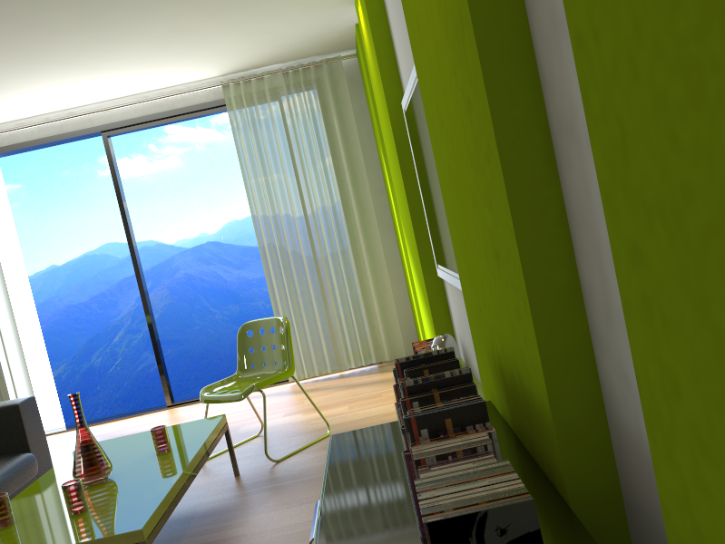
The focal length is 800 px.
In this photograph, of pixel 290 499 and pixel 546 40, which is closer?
pixel 546 40

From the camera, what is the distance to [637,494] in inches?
55.8

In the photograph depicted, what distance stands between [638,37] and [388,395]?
4969 mm

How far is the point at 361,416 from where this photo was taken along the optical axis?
16.8 feet

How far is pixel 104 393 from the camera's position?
41.6 ft

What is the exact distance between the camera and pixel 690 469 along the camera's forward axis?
0.82 metres

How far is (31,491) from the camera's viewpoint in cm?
359

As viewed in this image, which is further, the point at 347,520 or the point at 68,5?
the point at 68,5

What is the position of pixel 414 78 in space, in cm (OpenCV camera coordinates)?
(21, -80, 334)

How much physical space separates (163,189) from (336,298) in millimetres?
6974

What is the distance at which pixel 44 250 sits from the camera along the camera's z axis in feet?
40.7

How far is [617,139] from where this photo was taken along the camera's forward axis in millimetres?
826

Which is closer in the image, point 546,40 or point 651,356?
point 651,356

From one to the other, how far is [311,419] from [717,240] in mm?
4874

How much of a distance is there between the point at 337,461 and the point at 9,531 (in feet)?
5.24

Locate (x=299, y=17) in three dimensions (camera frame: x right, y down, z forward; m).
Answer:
(-0.42, -1.70, 5.42)

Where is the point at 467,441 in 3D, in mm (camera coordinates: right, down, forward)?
(189, 304, 1435)

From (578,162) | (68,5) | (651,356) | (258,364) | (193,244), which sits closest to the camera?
(651,356)

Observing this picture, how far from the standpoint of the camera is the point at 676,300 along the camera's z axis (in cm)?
76

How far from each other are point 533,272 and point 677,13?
90 cm

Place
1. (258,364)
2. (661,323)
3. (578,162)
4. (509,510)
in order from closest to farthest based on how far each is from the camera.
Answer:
(661,323) → (509,510) → (578,162) → (258,364)

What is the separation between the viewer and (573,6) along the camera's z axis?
0.88 meters

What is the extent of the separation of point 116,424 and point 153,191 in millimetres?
6787
